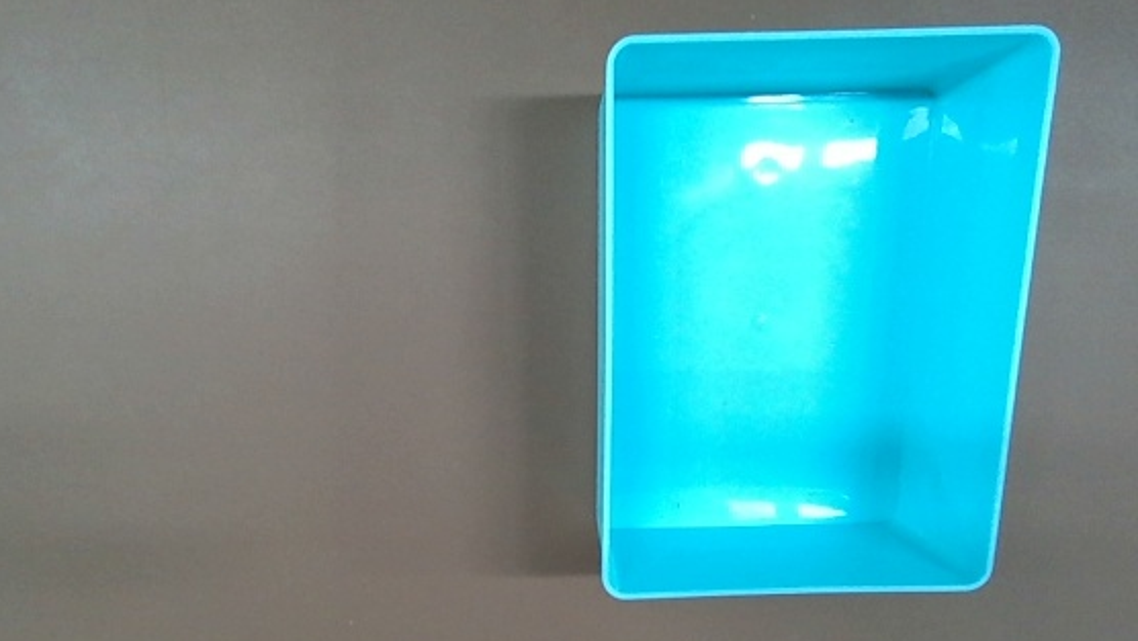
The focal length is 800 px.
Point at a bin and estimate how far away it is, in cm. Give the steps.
Location: (967, 316)
Endpoints: (828, 33), (828, 592)
Apparent size = 592 − 33 = 559 px
Physical size ≈ 32.1 cm
Depth = focal length × physical size ÷ apparent size = 800 × 32.1 ÷ 559 = 45.9 cm
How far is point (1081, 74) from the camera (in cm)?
51.4
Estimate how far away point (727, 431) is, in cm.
56.8
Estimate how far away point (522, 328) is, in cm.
55.1
